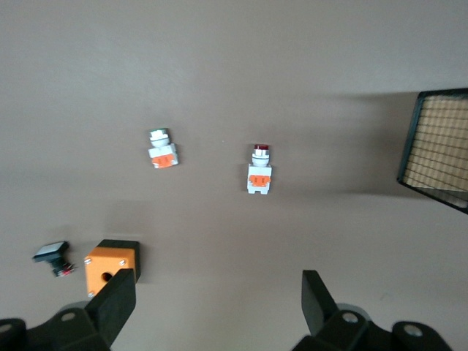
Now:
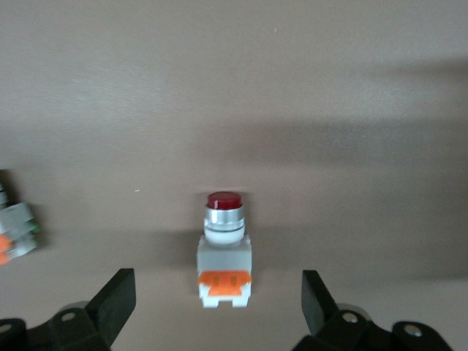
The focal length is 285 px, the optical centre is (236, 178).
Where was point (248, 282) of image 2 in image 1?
[268, 181]
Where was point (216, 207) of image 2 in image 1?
[258, 148]
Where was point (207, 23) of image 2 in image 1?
[259, 72]
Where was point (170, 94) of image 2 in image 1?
[241, 100]
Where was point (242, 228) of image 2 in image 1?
[267, 159]
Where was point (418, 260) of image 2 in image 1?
[345, 182]
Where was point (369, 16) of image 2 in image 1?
[327, 73]
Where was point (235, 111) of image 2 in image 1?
[268, 109]
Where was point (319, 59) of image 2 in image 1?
[305, 89]
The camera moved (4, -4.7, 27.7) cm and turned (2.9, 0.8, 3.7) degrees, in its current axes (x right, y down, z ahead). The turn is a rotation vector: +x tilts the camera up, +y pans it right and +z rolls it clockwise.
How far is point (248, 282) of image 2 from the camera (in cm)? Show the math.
Same point in image 1: (268, 181)
Lens distortion: small
Corrected for the turn = (268, 181) rotated by (-2.9, -0.8, -3.7) degrees = (265, 193)
Shift in y = 193 - 282 = -89 px
Pixels from centre = 193 - 178 = 15 px
Depth = (focal length * move down - pixels from centre * move ahead) / shift = (285 * (-4.7) - 15 * 27.7) / (-89) = (-1339.5 - 415.5) / (-89) = -1755 / (-89) = 19.7 cm
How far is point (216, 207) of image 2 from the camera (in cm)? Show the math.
Same point in image 1: (258, 148)
Lens distortion: small
Corrected for the turn = (258, 148) rotated by (-2.9, -0.8, -3.7) degrees = (252, 161)
Shift in y = 161 - 207 = -46 px
Pixels from centre = 161 - 178 = -17 px
Depth = (focal length * move down - pixels from centre * move ahead) / shift = (285 * (-4.7) - (-17) * 27.7) / (-46) = (-1339.5 - (-470.9)) / (-46) = -868.6 / (-46) = 18.9 cm
